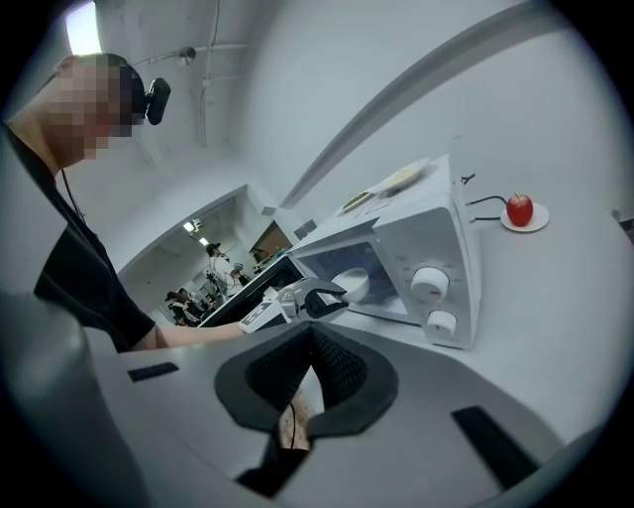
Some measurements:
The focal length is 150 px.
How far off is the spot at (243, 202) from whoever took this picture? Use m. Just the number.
3.53

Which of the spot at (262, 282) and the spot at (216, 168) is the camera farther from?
spot at (216, 168)

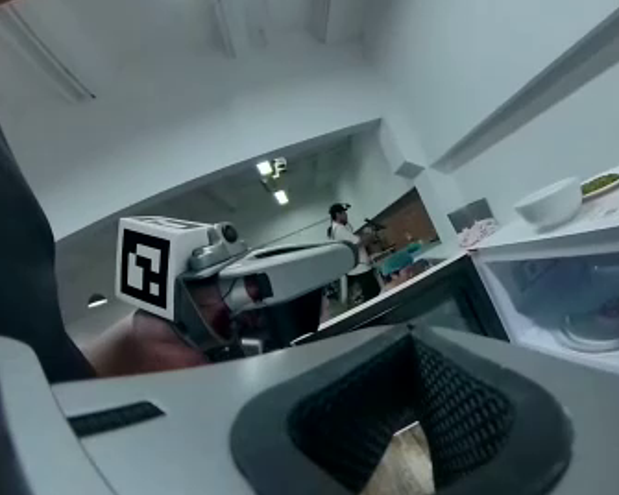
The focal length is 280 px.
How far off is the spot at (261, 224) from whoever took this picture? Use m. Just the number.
5.70

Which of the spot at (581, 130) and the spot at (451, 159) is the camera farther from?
spot at (451, 159)

